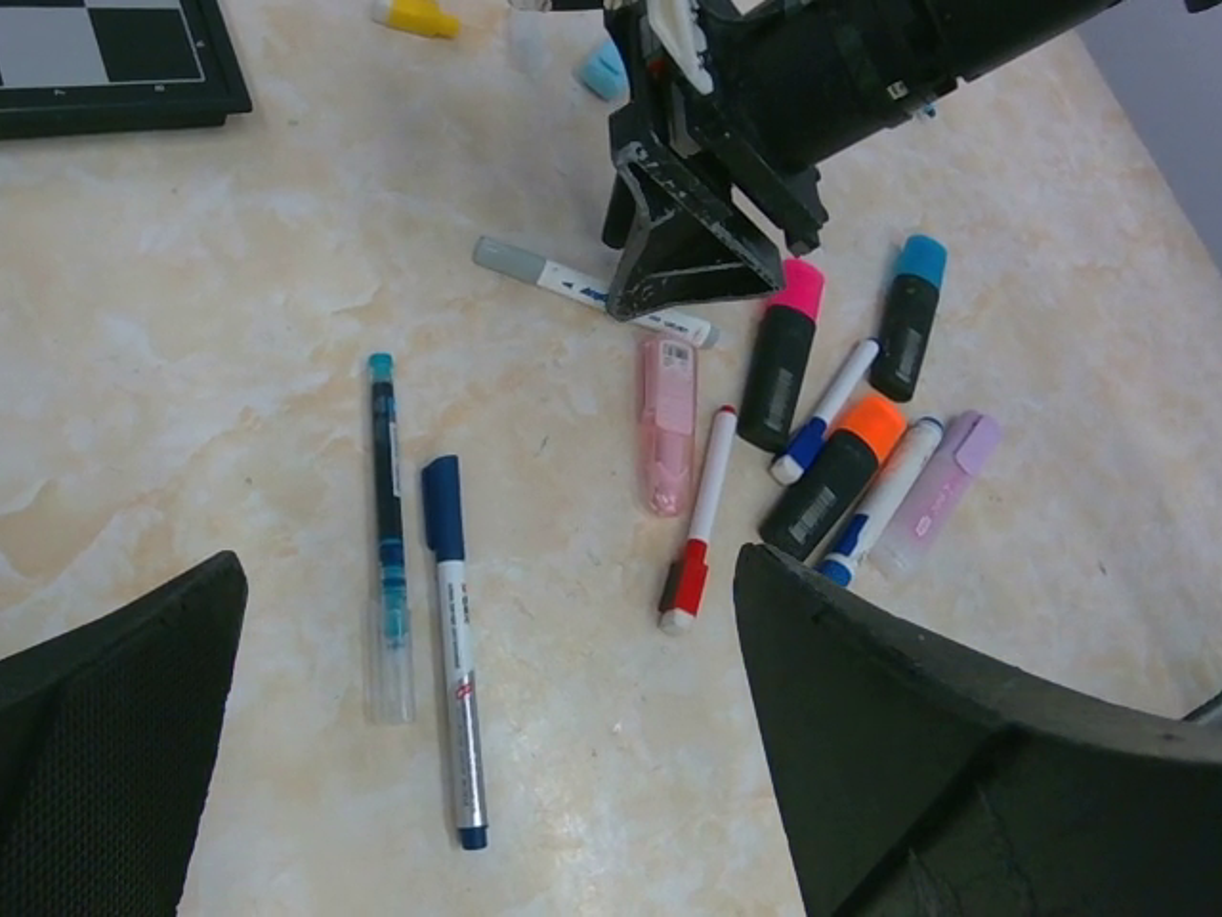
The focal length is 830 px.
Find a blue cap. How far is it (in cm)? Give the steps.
Pixel: (438, 478)
Endpoints: (439, 458), (446, 561)
Size in pixels = √((446 - 439)² + (561 - 458)²) = 103 px
Actual size ≈ 4.0 cm
Distance from the camera = focal length · actual size / size in pixels = 830 · 4.0 / 103 = 32.2 cm
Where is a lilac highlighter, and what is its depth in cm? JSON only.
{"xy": [967, 447], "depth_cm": 41.9}
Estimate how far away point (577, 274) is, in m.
0.382
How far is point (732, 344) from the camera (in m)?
0.408
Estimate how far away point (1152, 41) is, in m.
0.644
